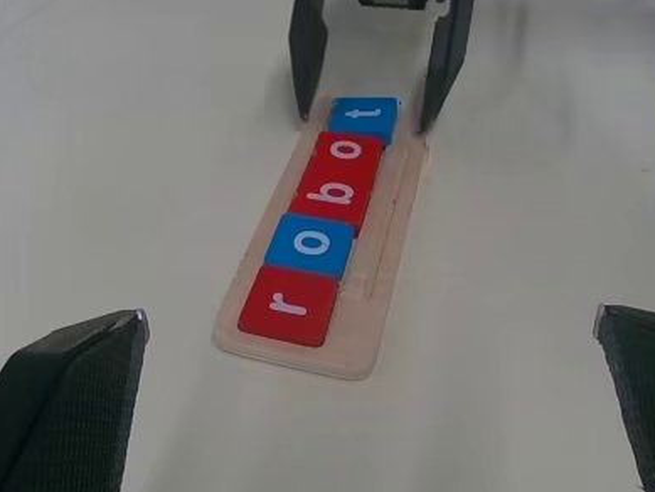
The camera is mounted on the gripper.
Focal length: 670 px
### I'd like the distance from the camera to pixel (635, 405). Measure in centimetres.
9 centimetres

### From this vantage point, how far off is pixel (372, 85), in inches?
13 inches

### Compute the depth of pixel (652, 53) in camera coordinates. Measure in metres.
0.37 metres

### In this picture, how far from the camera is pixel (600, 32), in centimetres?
38 centimetres

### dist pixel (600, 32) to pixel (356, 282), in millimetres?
245 millimetres

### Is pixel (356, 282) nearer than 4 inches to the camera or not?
No

